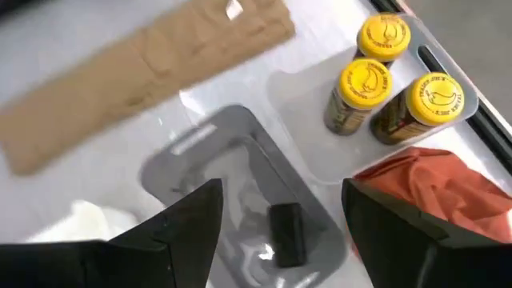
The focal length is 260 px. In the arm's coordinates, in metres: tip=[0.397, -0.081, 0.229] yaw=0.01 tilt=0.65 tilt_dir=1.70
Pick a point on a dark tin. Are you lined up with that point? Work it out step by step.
Dark tin: at (286, 232)
Going straight down, the gripper lands at: (286, 207)
Gap right in the image ≈ -0.001 m
Gap up in the image ≈ -0.023 m
Image right, in the arm's axes = (cos(yaw), sin(yaw)) = (cos(0.01), sin(0.01)) = (1.000, 0.010)
Image up, in the arm's axes = (-sin(yaw), cos(yaw)) = (-0.010, 1.000)
Move = gap right · image right + gap up · image up = -0.001 · (1.000, 0.010) + (-0.023) · (-0.010, 1.000) = (-0.001, -0.023) m
New position = tip + move = (0.397, -0.081) + (-0.001, -0.023) = (0.396, -0.104) m
Length of the move = √((-0.001)² + (-0.023)²) = 0.023 m
Lined up (within 0.02 m)? 0.023 ≥ 0.02, so no
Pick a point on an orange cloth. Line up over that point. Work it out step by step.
Orange cloth: at (433, 184)
Going straight down, the gripper lands at: (286, 207)
Gap right in the image ≈ 0.163 m
Gap up in the image ≈ 0.026 m
Image right, in the arm's axes = (cos(yaw), sin(yaw)) = (cos(0.01), sin(0.01)) = (1.000, 0.010)
Image up, in the arm's axes = (-sin(yaw), cos(yaw)) = (-0.010, 1.000)
Move = gap right · image right + gap up · image up = 0.163 · (1.000, 0.010) + 0.026 · (-0.010, 1.000) = (0.163, 0.028) m
New position = tip + move = (0.397, -0.081) + (0.163, 0.028) = (0.560, -0.053) m
Length of the move = √(0.163² + 0.028²) = 0.165 m
Already lined up (within 0.02 m)? 0.165 ≥ 0.02, so no
